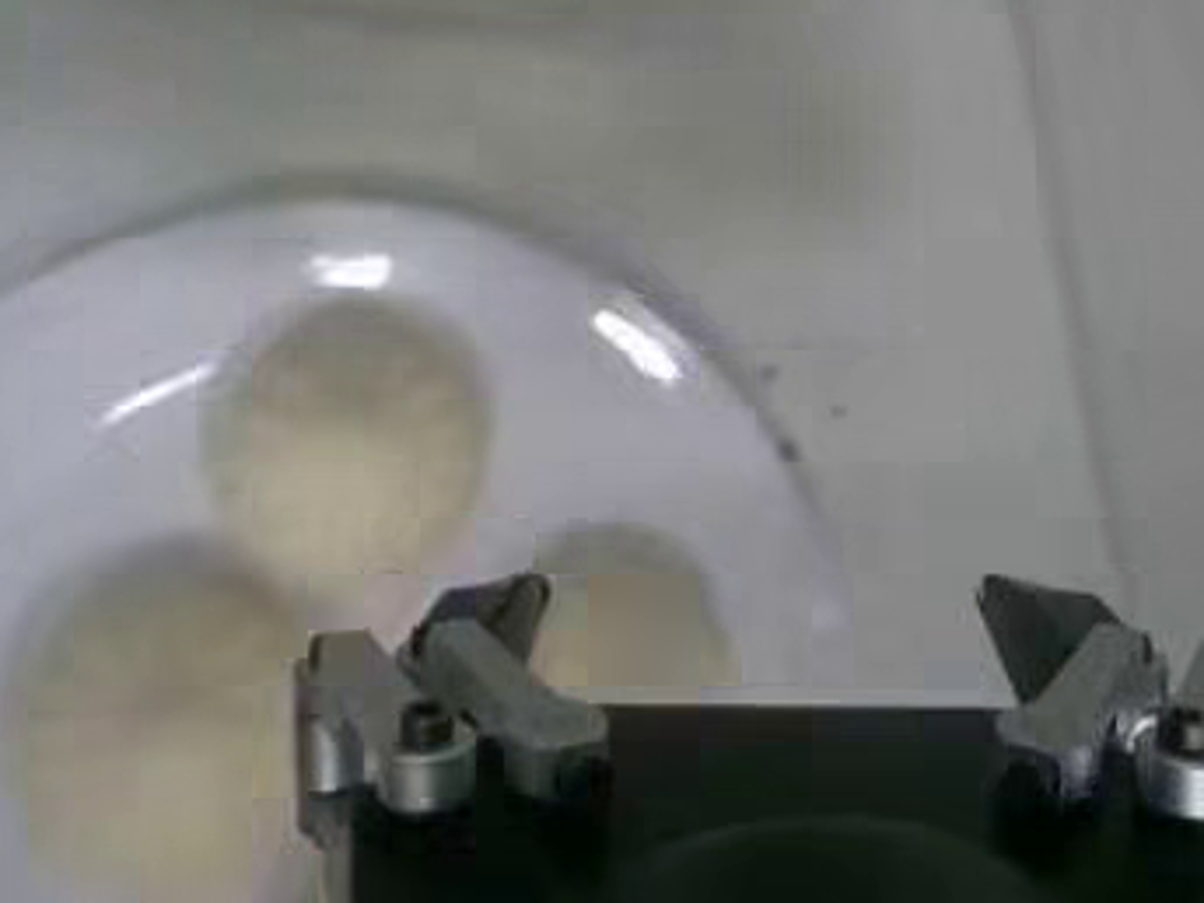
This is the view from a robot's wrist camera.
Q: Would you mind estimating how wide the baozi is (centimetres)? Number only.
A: 9.2
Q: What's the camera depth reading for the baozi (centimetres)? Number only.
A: 35.3
